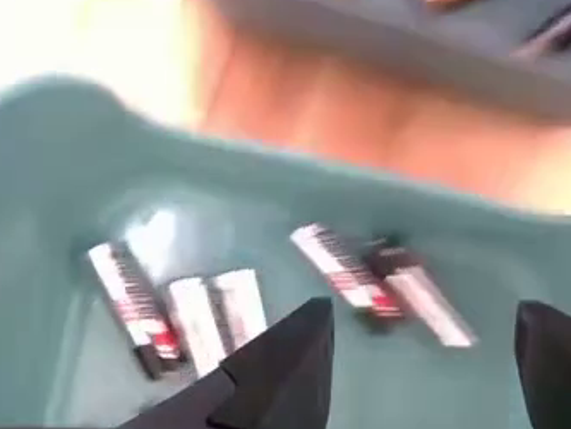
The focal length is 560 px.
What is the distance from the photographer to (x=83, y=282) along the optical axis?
19.8cm

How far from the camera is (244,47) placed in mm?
210

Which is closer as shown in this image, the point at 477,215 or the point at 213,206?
the point at 477,215

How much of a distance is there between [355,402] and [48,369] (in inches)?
4.09

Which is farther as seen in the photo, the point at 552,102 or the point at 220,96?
the point at 220,96

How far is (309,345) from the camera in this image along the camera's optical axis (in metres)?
0.083

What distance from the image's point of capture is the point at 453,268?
0.202 meters

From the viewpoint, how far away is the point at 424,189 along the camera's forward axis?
166mm

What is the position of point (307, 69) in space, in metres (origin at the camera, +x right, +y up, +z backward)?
(0.009, 0.054, -0.210)

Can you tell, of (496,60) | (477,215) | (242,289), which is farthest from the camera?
(242,289)

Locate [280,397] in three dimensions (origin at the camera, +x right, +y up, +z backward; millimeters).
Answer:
(0, -22, -68)

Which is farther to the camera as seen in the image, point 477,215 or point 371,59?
point 371,59

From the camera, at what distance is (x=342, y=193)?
7.35 inches

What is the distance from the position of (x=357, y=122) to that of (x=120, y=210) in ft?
0.292

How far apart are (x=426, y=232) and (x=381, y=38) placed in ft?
0.235

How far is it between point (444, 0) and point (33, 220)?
15.9cm

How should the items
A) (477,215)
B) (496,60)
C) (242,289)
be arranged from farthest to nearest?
(242,289) > (477,215) > (496,60)

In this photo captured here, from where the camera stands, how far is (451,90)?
0.677 feet

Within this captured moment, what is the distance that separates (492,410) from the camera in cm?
20.1

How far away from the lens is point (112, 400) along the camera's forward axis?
0.647 feet

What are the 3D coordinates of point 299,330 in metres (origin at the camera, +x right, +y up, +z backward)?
(0.002, -0.018, -0.089)

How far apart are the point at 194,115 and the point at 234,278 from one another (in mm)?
60

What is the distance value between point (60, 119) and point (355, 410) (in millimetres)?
135
